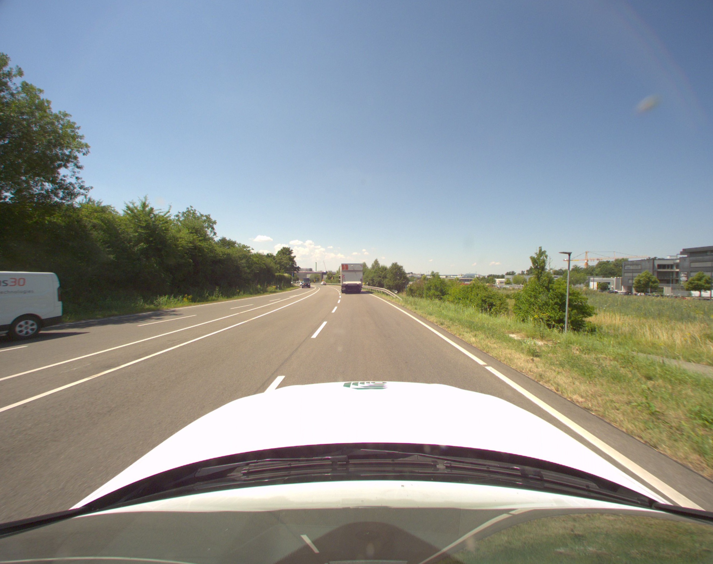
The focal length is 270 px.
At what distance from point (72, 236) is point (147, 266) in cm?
510

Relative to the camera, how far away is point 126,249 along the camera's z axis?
19.6 m

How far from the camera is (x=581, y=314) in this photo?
19.1m

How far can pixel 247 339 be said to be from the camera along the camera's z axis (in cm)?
726

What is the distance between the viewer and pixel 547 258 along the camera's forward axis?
18.6 m

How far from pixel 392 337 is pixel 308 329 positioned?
297cm

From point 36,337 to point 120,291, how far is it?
14.1 m

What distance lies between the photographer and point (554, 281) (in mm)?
19045

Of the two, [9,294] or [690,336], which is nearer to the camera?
[9,294]

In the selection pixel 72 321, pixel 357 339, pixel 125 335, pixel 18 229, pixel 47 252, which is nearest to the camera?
pixel 357 339

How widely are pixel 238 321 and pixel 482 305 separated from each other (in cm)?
2500

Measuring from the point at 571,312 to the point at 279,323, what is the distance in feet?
57.3

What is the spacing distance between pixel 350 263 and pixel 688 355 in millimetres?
25397

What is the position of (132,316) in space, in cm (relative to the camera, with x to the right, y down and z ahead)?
(-1152, 176, 1342)

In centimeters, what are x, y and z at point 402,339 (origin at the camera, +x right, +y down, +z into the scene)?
(107, 155, 705)

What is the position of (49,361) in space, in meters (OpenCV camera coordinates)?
(-6.28, 1.61, 5.37)

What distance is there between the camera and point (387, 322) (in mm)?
9919

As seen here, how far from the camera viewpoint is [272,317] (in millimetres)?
11830

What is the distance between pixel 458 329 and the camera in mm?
8181

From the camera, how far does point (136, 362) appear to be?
5.25 m

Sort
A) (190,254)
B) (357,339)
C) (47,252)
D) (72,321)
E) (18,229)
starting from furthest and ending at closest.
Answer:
(190,254) > (47,252) > (18,229) > (72,321) > (357,339)

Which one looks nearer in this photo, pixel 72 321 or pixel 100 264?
pixel 72 321

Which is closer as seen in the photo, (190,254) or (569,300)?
(569,300)
